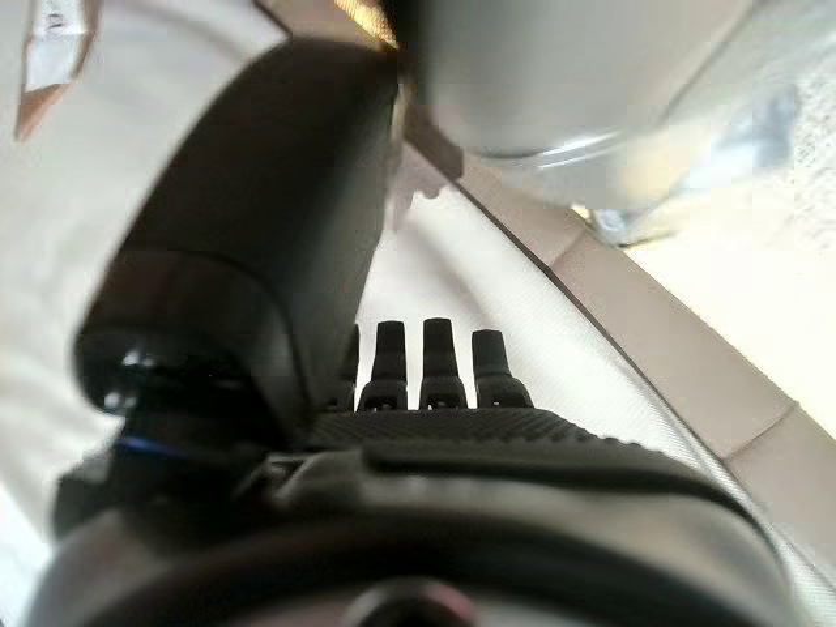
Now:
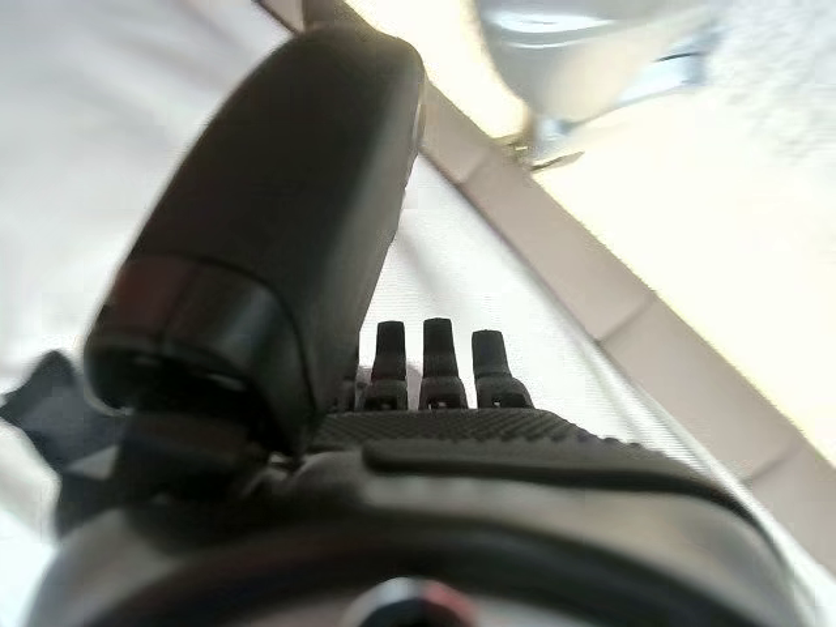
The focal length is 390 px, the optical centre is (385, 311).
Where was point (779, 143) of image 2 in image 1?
out of view
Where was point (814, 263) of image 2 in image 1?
out of view
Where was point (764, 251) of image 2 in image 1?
out of view
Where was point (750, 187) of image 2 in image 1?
out of view
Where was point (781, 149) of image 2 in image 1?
out of view
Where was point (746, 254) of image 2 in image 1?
out of view
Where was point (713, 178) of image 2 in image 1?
out of view
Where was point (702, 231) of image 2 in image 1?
out of view
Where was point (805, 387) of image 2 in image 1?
out of view
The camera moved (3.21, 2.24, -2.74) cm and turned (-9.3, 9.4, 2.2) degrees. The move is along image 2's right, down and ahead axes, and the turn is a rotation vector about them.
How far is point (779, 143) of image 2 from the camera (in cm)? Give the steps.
Match in image 1: out of view, so can't triangulate
Depth ≈ 51.7 cm
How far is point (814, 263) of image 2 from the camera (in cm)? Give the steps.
Match in image 1: out of view, so can't triangulate
Depth ≈ 55.2 cm
